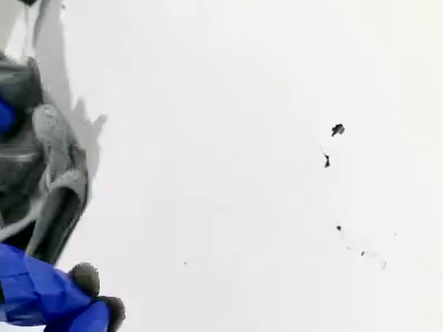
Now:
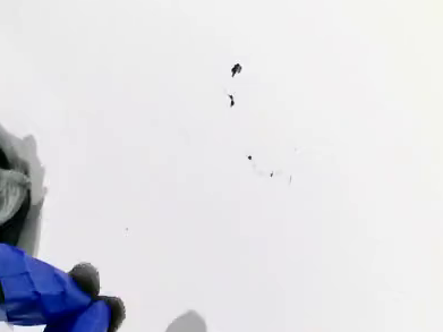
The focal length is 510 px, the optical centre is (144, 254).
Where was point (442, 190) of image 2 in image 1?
out of view
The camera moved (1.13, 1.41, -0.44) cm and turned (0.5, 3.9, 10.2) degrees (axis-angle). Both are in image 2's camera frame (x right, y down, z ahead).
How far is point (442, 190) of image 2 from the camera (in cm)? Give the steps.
Same point in image 1: out of view, so can't triangulate
Estimated depth ≈ 9.4 cm
